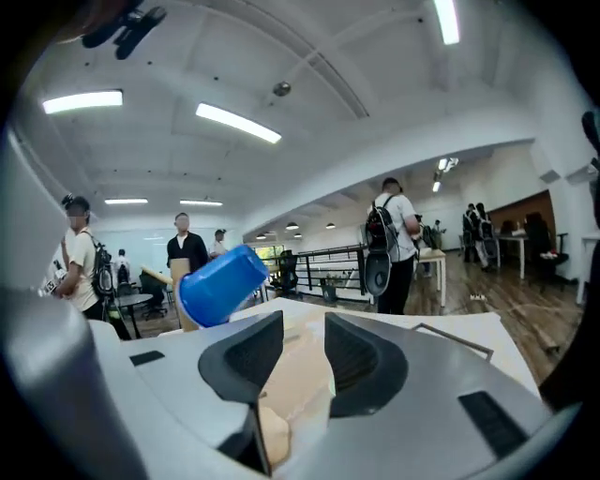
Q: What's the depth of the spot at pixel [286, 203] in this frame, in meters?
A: About 3.716 m
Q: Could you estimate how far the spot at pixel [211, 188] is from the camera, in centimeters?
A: About 443.0 cm
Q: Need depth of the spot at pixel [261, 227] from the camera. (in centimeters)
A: About 479.4 cm
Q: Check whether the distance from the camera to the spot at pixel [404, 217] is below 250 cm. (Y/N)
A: Y
